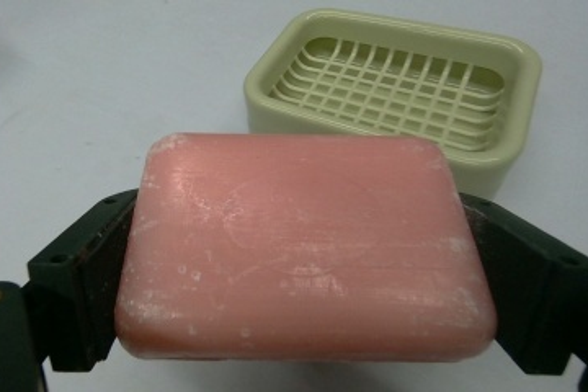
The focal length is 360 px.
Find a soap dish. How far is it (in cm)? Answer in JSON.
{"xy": [399, 80], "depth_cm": 18.0}
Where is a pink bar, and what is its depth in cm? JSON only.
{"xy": [299, 249], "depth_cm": 7.0}
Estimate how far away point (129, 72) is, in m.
0.244
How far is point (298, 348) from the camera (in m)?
0.063
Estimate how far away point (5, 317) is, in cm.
5.7
